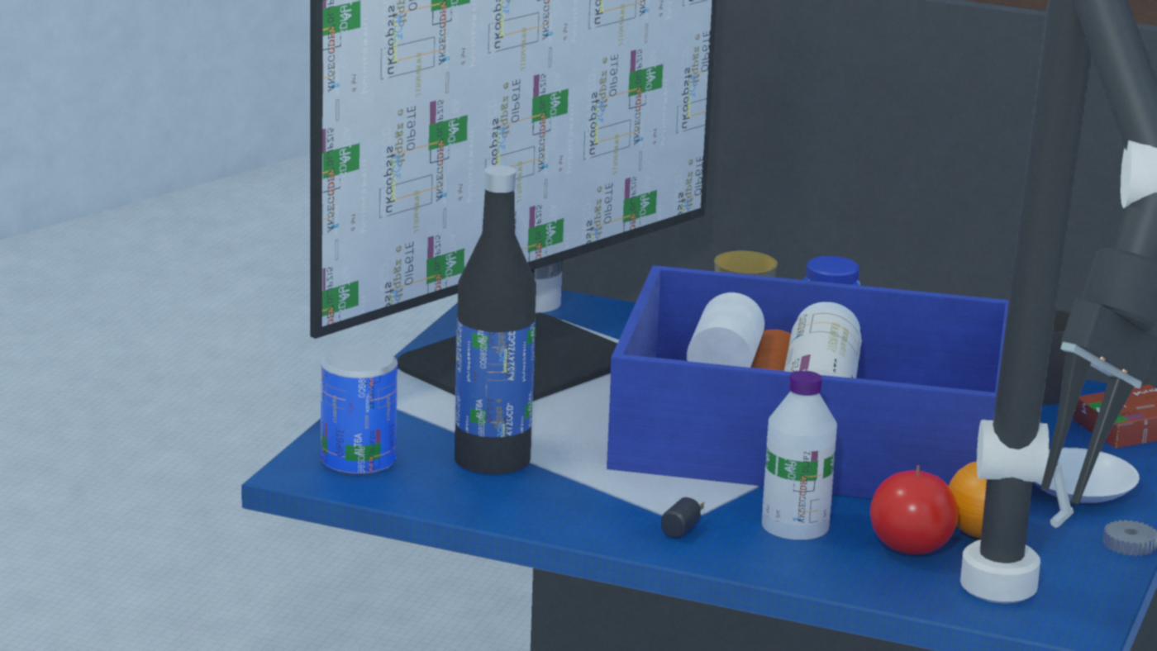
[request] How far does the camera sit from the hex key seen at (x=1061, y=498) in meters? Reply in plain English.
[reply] I'd say 2.20m.
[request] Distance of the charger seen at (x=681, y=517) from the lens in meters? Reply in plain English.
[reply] 2.66m.
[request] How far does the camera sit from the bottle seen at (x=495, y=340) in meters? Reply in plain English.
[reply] It's roughly 2.73m from the lens.
